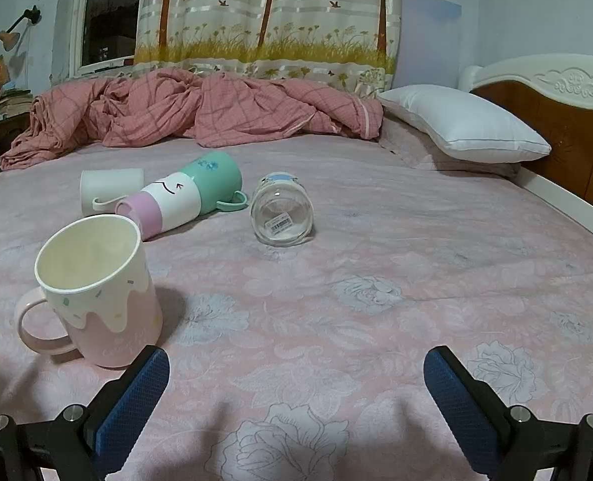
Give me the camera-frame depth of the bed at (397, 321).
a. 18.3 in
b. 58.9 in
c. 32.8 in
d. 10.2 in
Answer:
d
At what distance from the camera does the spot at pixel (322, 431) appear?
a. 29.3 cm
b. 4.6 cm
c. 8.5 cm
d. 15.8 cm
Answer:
d
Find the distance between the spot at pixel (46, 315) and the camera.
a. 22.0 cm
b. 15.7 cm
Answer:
a
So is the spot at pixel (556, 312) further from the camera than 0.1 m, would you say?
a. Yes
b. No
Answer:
a
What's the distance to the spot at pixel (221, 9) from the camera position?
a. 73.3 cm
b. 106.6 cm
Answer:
b
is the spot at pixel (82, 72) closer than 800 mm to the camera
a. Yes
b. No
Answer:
b
